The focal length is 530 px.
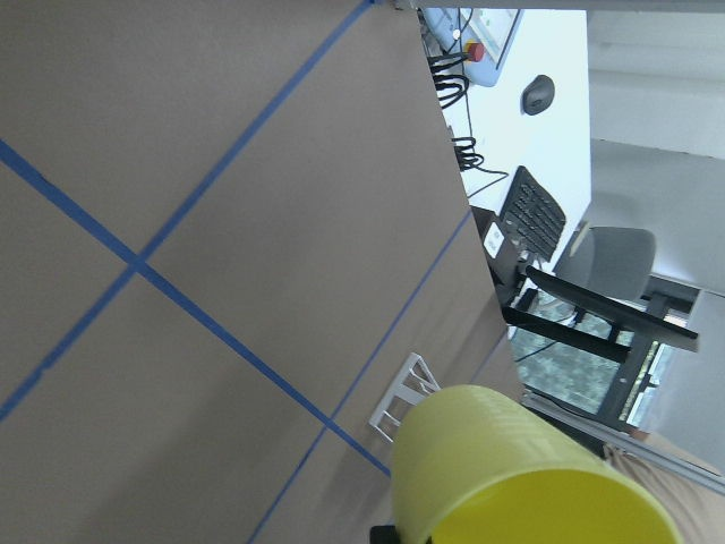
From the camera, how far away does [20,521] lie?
410 mm

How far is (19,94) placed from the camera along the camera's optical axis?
1.062ft

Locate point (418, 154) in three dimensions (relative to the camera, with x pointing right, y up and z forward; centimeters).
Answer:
(7.2, 15.6, 68.4)

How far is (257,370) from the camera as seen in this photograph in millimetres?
571

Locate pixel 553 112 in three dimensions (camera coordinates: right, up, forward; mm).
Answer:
(453, 386, 1253)

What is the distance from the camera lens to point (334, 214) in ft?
1.943

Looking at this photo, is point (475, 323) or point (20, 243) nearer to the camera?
point (20, 243)

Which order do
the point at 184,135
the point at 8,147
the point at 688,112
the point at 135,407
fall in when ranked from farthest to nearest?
the point at 688,112 → the point at 135,407 → the point at 184,135 → the point at 8,147

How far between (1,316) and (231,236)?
0.192 m

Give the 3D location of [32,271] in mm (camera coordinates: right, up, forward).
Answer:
(-227, 2, 361)

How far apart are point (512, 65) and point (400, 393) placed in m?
0.670

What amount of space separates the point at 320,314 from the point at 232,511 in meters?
0.250

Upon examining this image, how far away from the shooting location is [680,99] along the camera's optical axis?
219.5 cm

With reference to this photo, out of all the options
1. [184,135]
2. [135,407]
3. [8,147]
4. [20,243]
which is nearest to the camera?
[8,147]

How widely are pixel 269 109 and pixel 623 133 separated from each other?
85.62 inches

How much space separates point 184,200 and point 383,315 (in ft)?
1.219

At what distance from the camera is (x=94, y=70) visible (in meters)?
0.353

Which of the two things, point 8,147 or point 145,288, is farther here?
point 145,288

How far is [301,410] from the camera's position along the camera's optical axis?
0.657 meters

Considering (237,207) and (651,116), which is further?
(651,116)

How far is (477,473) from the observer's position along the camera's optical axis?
179mm

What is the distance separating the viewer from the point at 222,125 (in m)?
0.443

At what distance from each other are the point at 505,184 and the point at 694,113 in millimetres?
1489
